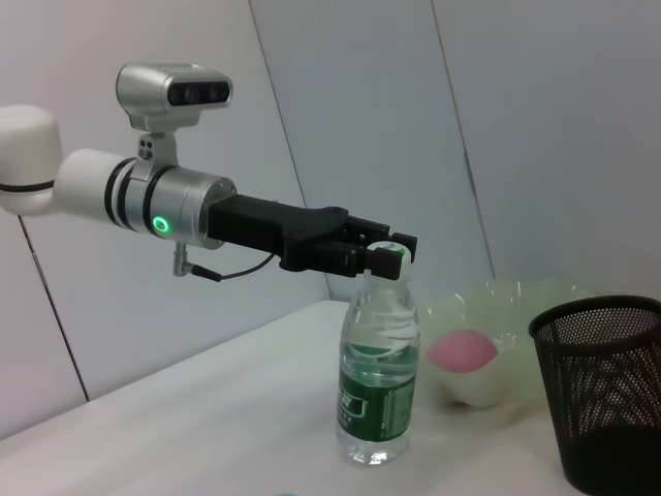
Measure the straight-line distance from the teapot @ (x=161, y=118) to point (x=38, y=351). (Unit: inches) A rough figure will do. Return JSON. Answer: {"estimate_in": null}
